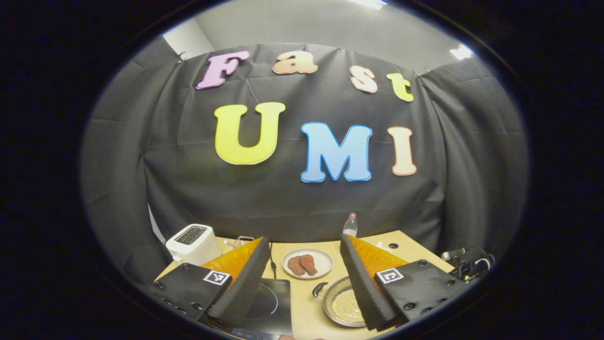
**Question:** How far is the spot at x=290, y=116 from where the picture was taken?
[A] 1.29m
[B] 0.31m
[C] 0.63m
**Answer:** C

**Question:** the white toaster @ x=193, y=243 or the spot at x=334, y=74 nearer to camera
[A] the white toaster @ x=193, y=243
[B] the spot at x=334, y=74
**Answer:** A

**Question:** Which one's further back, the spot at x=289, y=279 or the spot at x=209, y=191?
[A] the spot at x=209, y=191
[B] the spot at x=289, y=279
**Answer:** A

